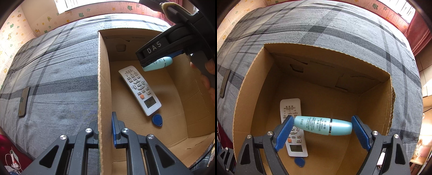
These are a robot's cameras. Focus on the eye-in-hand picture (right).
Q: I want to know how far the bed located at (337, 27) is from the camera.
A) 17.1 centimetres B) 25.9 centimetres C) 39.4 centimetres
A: B) 25.9 centimetres
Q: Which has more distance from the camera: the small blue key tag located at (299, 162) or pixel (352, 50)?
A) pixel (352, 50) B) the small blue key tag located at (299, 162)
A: A) pixel (352, 50)
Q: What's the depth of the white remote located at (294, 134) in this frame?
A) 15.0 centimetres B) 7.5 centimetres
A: A) 15.0 centimetres
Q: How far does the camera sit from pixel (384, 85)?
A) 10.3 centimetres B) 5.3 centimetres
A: A) 10.3 centimetres
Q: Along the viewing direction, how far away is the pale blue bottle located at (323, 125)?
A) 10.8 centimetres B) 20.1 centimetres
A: A) 10.8 centimetres
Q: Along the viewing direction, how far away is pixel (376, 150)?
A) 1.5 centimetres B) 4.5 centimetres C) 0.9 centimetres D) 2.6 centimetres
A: B) 4.5 centimetres
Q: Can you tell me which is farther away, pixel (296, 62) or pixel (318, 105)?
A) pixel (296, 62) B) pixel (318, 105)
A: B) pixel (318, 105)
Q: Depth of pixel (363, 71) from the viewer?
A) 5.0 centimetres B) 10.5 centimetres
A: B) 10.5 centimetres
